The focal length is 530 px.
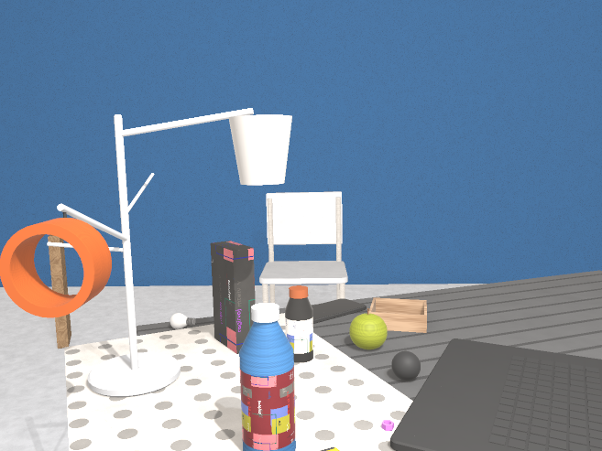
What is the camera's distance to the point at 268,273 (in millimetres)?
2678

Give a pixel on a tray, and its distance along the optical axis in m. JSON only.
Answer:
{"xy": [401, 320], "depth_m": 0.949}

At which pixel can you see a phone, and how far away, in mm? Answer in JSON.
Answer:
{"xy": [335, 309], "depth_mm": 1058}

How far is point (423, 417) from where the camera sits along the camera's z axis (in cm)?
62.3

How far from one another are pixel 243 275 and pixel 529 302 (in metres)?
0.64

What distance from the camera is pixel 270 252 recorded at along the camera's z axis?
294.9 centimetres

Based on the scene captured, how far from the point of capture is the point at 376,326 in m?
0.84

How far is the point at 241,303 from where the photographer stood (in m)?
0.85

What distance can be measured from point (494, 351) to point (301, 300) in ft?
1.01

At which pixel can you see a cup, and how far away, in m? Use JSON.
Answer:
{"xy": [261, 147], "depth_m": 0.647}

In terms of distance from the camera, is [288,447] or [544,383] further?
[544,383]

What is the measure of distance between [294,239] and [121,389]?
2.26 meters

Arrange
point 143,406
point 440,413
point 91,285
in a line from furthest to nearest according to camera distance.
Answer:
point 143,406 > point 440,413 > point 91,285

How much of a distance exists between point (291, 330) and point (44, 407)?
1919mm

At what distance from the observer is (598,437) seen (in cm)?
57.6

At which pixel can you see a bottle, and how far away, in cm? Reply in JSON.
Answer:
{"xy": [300, 324], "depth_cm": 80.7}

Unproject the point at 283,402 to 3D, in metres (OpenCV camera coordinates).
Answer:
(-0.019, 0.186, 0.551)

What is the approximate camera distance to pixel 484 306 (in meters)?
1.09

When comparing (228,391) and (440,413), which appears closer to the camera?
(440,413)

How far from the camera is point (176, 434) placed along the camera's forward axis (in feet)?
2.01

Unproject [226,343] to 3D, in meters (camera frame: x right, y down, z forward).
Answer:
(-0.126, 0.200, 0.883)
